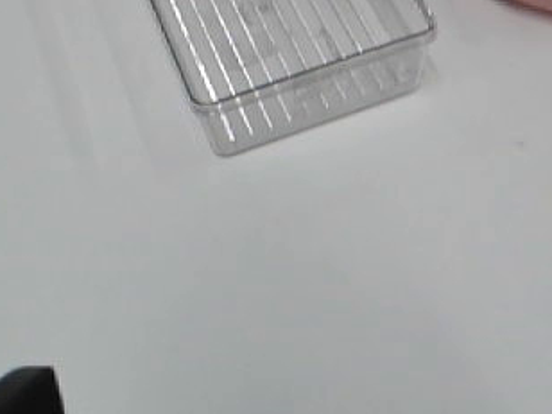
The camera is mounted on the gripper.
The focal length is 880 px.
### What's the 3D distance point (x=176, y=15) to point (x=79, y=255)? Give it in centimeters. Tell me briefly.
Looks like 16 cm.

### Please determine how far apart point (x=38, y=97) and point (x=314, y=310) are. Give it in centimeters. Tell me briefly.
About 20 cm apart.

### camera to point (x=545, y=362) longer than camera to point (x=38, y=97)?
no

